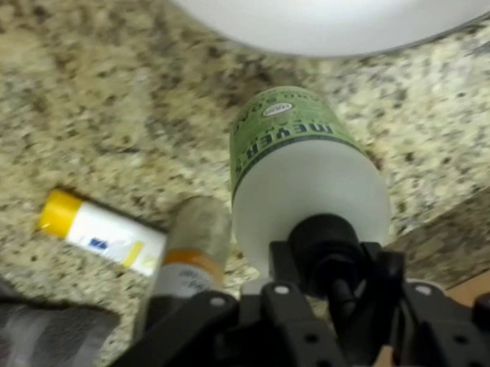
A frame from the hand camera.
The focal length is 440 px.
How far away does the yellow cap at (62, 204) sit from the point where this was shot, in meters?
Approximately 0.37m.
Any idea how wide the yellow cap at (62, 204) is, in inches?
Approximately 1in.
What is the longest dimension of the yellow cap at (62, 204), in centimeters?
Approximately 4cm.
